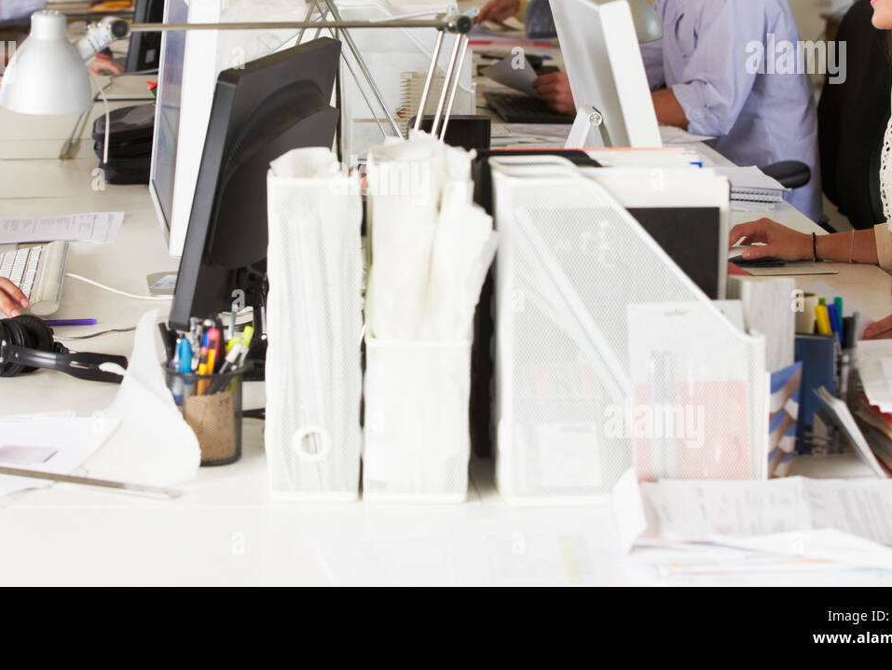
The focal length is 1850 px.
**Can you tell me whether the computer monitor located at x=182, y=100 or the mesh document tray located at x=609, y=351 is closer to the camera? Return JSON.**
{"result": "mesh document tray"}

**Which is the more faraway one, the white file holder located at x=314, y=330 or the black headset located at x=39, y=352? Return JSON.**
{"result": "black headset"}

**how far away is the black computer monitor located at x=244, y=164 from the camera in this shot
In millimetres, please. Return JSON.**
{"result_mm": 1875}

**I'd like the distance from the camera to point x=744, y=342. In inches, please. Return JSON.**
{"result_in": 67.2}

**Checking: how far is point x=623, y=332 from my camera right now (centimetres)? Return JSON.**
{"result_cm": 170.5}

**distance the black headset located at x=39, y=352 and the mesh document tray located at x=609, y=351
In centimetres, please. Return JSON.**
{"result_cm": 67.0}

